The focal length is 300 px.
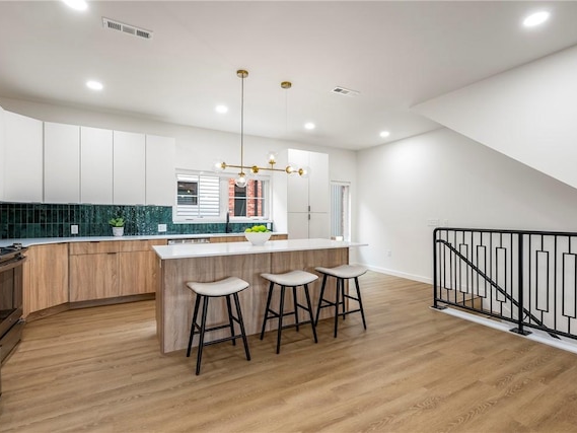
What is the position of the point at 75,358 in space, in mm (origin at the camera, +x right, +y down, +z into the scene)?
(-1854, 1239, 2690)

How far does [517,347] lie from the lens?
2848 millimetres

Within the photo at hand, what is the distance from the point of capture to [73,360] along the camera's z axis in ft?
8.70

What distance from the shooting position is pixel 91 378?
2357mm

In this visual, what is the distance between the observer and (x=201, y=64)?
317cm

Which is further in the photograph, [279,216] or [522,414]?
[279,216]

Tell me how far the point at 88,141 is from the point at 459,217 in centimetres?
574

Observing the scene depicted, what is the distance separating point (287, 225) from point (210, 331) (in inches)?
117

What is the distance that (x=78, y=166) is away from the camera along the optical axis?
13.8 ft

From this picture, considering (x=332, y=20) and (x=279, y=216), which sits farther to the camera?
(x=279, y=216)

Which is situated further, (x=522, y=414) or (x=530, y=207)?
(x=530, y=207)

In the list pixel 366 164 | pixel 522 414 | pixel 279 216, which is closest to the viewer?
pixel 522 414

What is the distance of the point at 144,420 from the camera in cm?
187

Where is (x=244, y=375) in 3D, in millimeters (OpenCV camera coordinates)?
(-338, 1243, 2382)

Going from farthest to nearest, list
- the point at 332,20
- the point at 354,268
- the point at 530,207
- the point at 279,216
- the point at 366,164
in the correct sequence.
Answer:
the point at 366,164
the point at 279,216
the point at 530,207
the point at 354,268
the point at 332,20

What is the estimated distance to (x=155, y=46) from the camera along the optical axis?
9.29 feet

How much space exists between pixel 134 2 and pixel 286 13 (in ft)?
3.67

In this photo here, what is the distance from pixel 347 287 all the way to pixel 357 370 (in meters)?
1.46

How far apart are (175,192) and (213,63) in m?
2.61

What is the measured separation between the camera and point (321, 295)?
3.35 meters

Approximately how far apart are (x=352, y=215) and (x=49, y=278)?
18.4ft

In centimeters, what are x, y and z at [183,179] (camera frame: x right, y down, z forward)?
(-184, -64, 537)

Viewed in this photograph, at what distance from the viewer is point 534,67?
304cm
